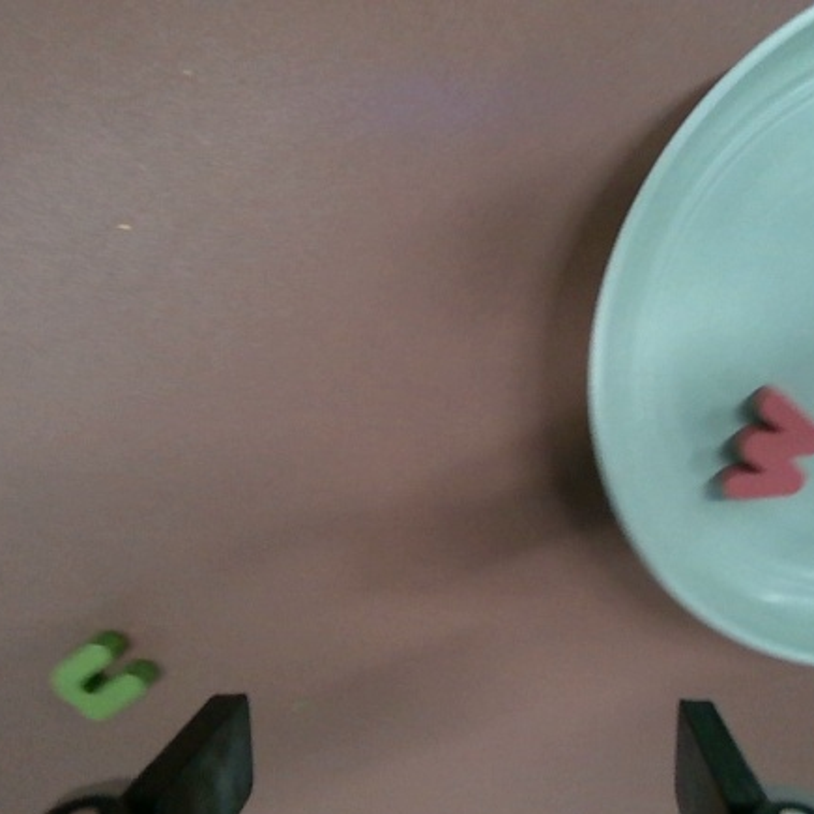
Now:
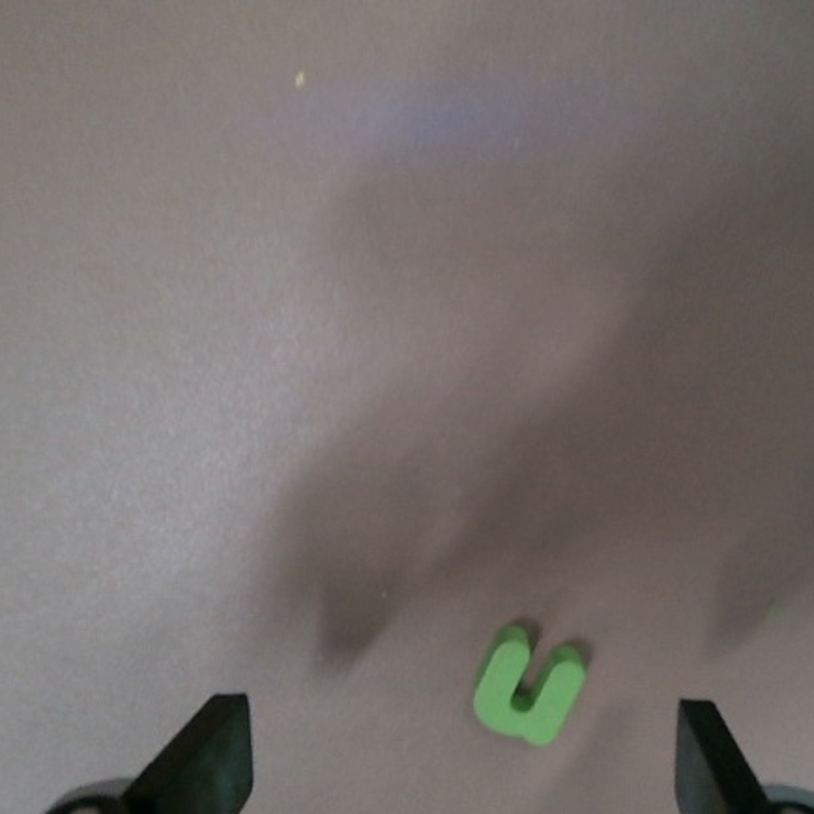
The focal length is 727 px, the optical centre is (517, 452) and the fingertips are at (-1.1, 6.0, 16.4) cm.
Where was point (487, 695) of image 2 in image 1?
[62, 672]
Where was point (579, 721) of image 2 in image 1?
[131, 713]
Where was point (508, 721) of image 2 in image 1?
[71, 694]
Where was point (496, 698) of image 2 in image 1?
[68, 677]
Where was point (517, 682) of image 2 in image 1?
[95, 672]
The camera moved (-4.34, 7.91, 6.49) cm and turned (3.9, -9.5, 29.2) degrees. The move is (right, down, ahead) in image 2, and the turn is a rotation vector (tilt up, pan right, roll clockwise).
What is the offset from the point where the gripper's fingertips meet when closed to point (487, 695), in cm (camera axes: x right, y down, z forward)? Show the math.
In image 1: (62, 672)
Lens distortion: small
With the camera's turn undone = (62, 672) rotated by (-3.9, 9.5, -29.2) degrees = (365, 867)
Disparity in y = 867 - 695 = 172 px
Pixels from centre = 867 - 452 = 415 px
Depth = (focal length × move down - pixels from centre × move ahead) / disparity = (727 × 7.91 - 415 × 6.49) / 172 = (5750.57 - 2693.35) / 172 = 3057.22 / 172 = 17.8 cm
Right of the camera = (x - centre x) × depth / focal length = (487 - 517) × 17.8 / 727 = -0.7 cm
Down from the camera = (y - centre y) × depth / focal length = (695 - 452) × 17.8 / 727 = 5.9 cm
From the fingertips = (right, down, depth) - fingertips = (-0.7, 5.9, 17.8) - (-1.1, 6.0, 16.4) = (0.4, -0.1, 1.4) cm
Would closing now pinch that exact spot? maybe
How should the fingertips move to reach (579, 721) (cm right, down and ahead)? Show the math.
In image 1: (131, 713)
Lens distortion: small
With the camera's turn undone = (131, 713) rotated by (-3.9, 9.5, -29.2) degrees = (439, 877)
Disparity in y = 877 - 721 = 156 px
Pixels from centre = 877 - 452 = 425 px
Depth = (focal length × move down - pixels from centre × move ahead) / disparity = (727 × 7.91 - 425 × 6.49) / 156 = (5750.57 - 2758.25) / 156 = 2992.32 / 156 = 19.2 cm
Right of the camera = (x - centre x) × depth / focal length = (579 - 517) × 19.2 / 727 = 1.6 cm
Down from the camera = (y - centre y) × depth / focal length = (721 - 452) × 19.2 / 727 = 7.1 cm
From the fingertips = (right, down, depth) - fingertips = (1.6, 7.1, 19.2) - (-1.1, 6.0, 16.4) = (2.7, 1.1, 2.8) cm
Would closing now pinch that exact spot? no
